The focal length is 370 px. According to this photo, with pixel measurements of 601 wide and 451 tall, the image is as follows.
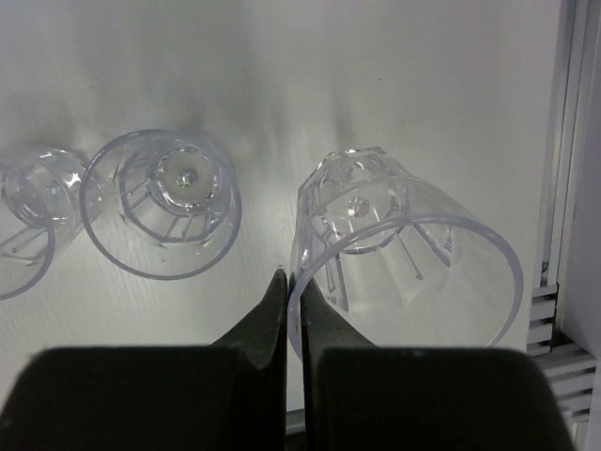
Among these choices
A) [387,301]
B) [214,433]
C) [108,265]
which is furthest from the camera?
[108,265]

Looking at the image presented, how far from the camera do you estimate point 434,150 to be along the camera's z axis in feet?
0.977

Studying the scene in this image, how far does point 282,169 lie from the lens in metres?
0.286

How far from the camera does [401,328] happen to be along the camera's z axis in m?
0.194

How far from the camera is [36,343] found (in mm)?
304

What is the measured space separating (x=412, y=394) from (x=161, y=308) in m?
0.310

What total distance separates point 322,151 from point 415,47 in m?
0.102

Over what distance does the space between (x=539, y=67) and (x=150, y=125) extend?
0.994ft

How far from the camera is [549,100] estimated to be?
0.297 meters

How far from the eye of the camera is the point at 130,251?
0.953 ft

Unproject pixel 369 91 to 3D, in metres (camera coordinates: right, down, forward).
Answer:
(0.053, -0.101, 0.276)

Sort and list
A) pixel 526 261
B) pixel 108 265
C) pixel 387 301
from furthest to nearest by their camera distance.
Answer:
pixel 526 261
pixel 108 265
pixel 387 301

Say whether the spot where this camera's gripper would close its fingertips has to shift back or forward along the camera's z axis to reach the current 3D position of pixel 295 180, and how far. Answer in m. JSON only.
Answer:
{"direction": "forward", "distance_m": 0.141}

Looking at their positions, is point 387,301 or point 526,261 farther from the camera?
point 526,261

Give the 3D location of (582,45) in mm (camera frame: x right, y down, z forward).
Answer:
(226, -144, 291)

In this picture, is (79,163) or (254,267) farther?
(254,267)

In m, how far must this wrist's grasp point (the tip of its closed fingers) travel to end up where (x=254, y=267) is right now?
0.164

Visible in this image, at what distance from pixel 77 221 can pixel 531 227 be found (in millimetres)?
385

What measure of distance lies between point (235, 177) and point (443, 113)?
17.2 cm

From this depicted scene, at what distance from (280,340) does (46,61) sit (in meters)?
0.267

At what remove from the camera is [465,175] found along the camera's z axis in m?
0.308

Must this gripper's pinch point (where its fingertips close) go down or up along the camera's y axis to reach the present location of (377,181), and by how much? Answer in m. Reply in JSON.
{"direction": "up", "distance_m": 0.045}

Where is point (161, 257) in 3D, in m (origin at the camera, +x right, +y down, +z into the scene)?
(-0.111, 0.026, 0.296)

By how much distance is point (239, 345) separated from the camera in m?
0.077

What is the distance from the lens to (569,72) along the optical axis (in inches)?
11.69

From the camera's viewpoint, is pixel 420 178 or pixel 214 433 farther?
pixel 420 178

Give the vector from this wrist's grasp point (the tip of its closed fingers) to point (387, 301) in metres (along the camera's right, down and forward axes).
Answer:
(0.048, 0.018, 0.041)
